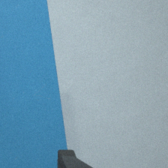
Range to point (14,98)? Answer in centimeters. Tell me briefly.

Point (14,98) appears at a camera distance of 26.6 centimeters.

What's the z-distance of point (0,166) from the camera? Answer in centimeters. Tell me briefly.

In camera coordinates, point (0,166) has a depth of 25.1 centimeters.

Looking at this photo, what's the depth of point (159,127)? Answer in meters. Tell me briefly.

Point (159,127) sits 1.254 meters from the camera.

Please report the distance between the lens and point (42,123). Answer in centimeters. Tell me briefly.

In this image, the depth of point (42,123) is roughly 28.3 centimeters.

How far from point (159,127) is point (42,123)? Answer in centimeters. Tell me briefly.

Taking depth into account, point (42,123) and point (159,127) are 109.2 centimeters apart.

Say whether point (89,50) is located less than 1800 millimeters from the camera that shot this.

yes

